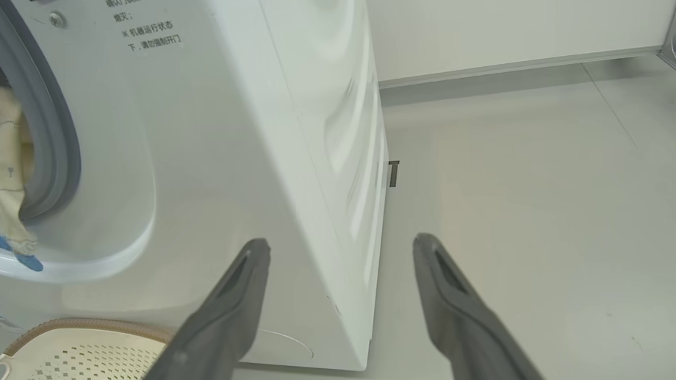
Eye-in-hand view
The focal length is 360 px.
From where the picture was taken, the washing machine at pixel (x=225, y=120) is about 20 cm away.
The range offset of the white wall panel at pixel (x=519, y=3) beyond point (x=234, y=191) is 46 cm.
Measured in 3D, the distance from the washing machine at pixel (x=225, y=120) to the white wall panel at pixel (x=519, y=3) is 72 cm.
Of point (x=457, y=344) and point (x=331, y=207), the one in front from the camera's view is point (x=457, y=344).
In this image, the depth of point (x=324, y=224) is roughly 30 cm.
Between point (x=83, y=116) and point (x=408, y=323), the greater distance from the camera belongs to point (x=408, y=323).
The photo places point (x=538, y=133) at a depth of 73 cm.
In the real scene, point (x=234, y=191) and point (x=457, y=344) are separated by 19 cm, point to point.
